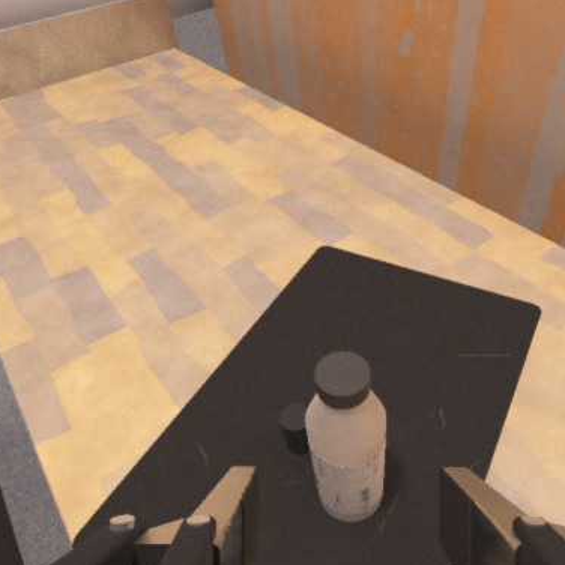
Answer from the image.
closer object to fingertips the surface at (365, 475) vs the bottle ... The bottle
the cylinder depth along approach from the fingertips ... 21 cm
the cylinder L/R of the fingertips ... Left
